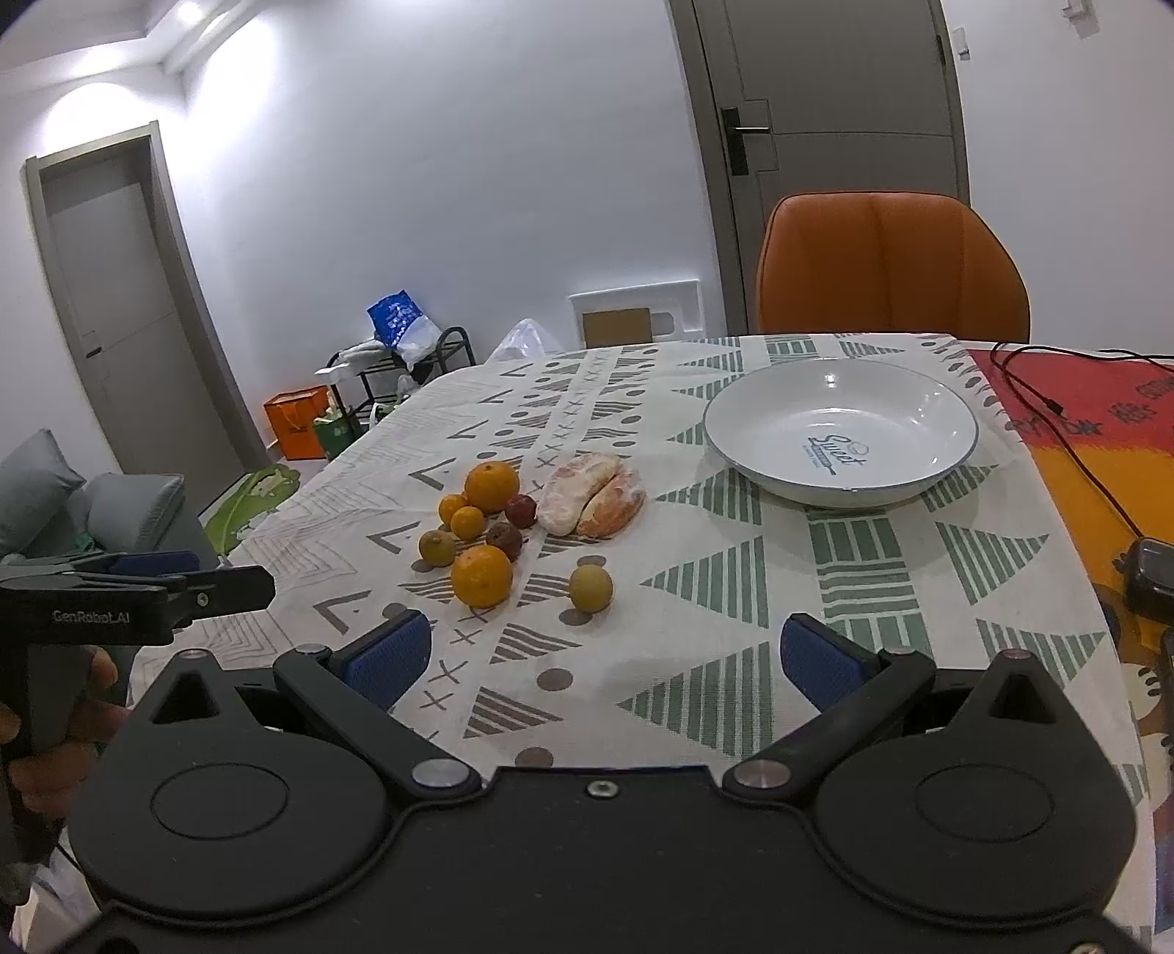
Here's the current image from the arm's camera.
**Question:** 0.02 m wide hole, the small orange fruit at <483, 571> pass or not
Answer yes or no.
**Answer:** no

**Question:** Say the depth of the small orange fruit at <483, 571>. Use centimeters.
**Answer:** 31.6 cm

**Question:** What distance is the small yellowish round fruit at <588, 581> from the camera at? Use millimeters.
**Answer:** 303 mm

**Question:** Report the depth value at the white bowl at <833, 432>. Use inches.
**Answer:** 16.0 in

